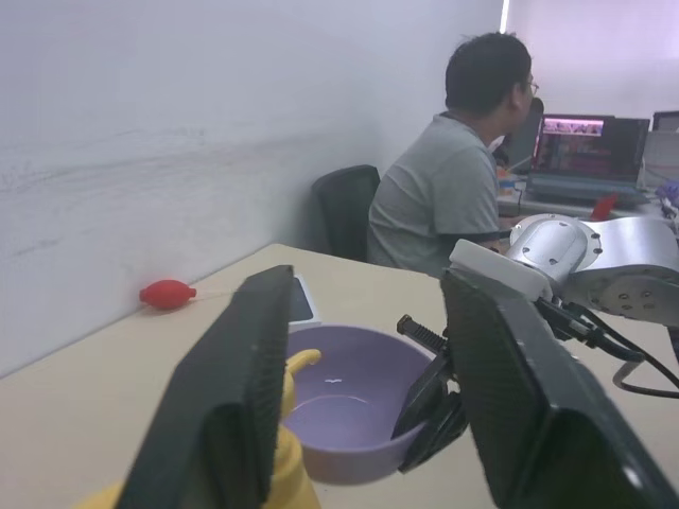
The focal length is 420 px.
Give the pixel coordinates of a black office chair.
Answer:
(346, 207)

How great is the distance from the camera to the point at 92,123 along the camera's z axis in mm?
574

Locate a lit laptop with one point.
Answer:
(589, 158)

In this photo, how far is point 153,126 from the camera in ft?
2.151

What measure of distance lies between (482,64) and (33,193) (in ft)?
3.064

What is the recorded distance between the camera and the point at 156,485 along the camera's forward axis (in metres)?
0.054

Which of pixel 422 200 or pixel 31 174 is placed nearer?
pixel 31 174

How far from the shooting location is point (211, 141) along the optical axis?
76.5 centimetres

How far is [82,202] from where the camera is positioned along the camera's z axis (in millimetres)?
576

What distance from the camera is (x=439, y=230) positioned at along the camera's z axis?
0.979 meters

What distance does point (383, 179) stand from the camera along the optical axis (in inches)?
42.05

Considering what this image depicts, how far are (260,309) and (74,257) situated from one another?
61.1 centimetres

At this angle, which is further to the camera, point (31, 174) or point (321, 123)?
point (321, 123)

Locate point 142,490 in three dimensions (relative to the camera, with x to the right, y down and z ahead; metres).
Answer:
(-0.025, 0.030, 0.053)

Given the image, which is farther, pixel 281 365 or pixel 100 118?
pixel 100 118

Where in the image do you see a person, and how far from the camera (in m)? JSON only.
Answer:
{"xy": [450, 200], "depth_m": 0.952}

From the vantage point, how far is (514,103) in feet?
3.296

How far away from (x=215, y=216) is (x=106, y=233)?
0.725ft

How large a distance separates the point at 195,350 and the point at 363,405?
249 millimetres

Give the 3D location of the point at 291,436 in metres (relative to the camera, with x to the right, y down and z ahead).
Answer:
(-0.023, 0.089, 0.205)
